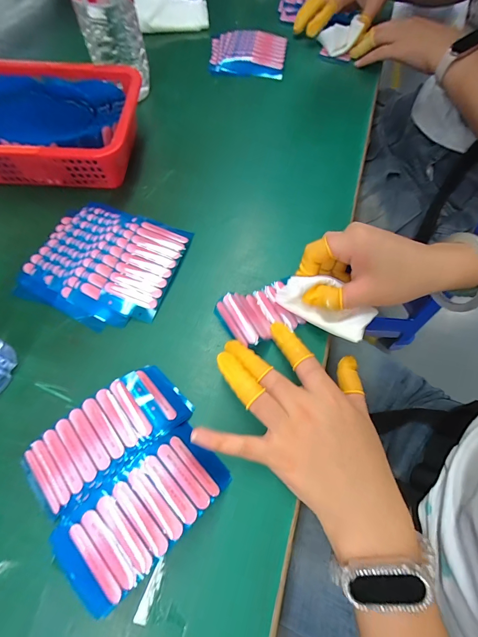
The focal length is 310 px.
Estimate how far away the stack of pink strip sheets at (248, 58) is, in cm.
48.4
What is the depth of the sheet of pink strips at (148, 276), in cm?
31.5
